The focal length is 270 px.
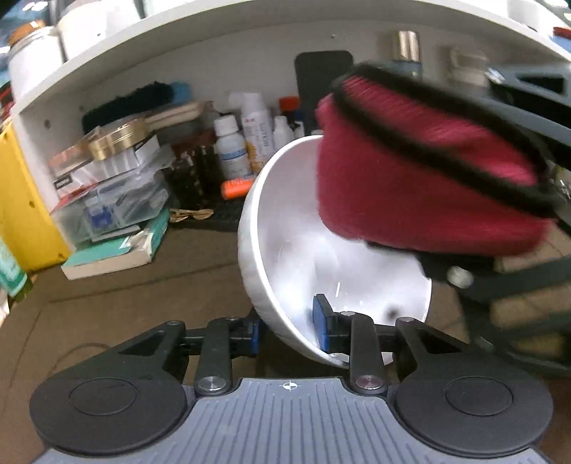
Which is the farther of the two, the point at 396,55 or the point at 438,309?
the point at 396,55

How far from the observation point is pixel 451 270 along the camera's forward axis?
0.085 meters

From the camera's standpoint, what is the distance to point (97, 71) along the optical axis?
0.718 ft

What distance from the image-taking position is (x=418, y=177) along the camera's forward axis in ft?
0.217

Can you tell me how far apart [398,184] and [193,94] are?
1.269 feet

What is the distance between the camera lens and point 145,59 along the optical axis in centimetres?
28.7

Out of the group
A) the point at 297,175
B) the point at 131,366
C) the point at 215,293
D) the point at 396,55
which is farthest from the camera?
the point at 396,55

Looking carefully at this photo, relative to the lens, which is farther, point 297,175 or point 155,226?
point 155,226

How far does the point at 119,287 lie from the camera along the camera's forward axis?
227 millimetres

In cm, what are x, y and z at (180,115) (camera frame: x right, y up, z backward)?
(-14.5, 16.6, -30.2)

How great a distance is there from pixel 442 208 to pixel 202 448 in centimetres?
8.5

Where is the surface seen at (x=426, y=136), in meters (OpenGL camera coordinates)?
(0.035, 0.027, -0.059)

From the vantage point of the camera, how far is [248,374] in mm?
150

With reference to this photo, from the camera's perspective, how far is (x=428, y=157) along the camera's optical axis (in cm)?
6.0

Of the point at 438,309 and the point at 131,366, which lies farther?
the point at 438,309

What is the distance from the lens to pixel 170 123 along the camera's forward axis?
30.1cm

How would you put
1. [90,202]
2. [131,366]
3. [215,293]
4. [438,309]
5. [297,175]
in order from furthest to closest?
1. [90,202]
2. [215,293]
3. [438,309]
4. [297,175]
5. [131,366]

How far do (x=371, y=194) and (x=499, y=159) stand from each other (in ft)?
0.136

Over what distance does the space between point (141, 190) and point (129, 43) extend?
6.44 inches

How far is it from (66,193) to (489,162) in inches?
15.32

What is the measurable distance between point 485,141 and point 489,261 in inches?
1.77

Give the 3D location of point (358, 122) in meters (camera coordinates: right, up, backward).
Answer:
(0.019, 0.034, -0.068)

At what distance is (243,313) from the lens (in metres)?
0.190
